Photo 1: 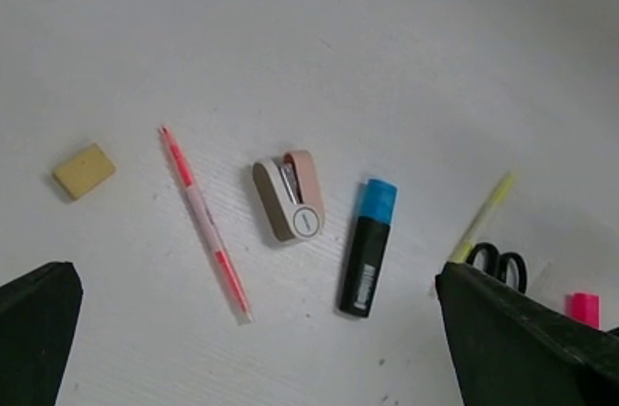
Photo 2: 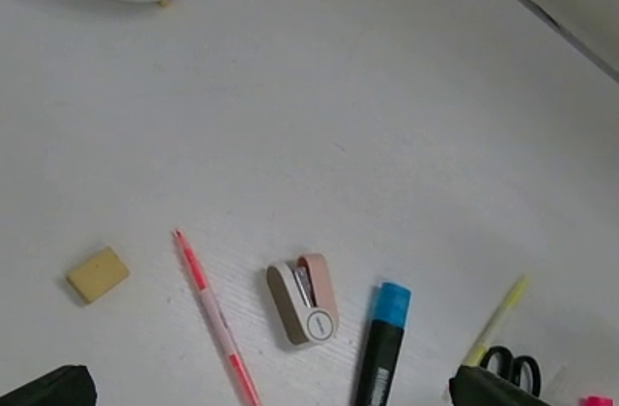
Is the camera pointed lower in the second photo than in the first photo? no
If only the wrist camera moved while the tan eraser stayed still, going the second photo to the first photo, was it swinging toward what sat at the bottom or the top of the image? the bottom
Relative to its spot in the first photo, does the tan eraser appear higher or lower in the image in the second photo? lower
